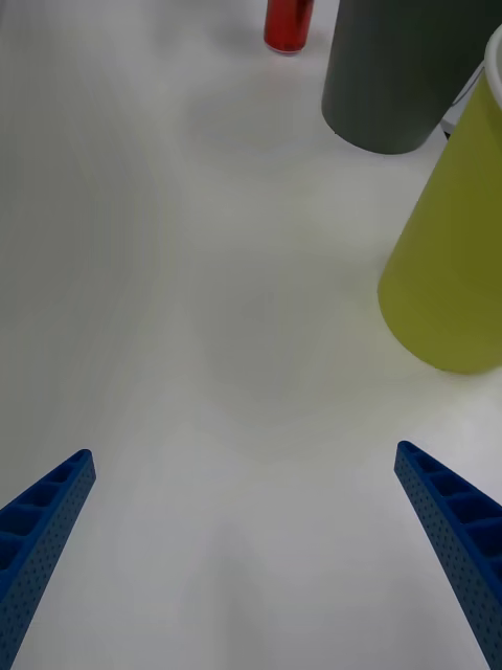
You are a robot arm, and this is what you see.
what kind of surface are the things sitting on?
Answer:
a smooth, pale grey or white surface
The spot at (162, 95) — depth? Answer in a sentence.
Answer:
The camera is 538 millimeters from the spot at (162, 95).
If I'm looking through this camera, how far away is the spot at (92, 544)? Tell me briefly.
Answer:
Close to 290 millimeters.
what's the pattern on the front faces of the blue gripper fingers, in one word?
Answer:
dotted
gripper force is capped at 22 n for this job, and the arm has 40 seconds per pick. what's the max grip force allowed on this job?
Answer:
the grip force is capped at 22 n.
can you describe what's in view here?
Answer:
a yellow-green cup-like container with a pale rim is on the right, partly cut off, with a dark grey cylinder behind it and a shiny red cylinder at the top edge. two blue gripper fingers come in from the bottom corners, with nothing held between them.
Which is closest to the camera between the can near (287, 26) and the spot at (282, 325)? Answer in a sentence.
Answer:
The spot at (282, 325) is closest.
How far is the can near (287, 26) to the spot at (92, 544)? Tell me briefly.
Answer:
Roughly 689 millimeters in a straight line.
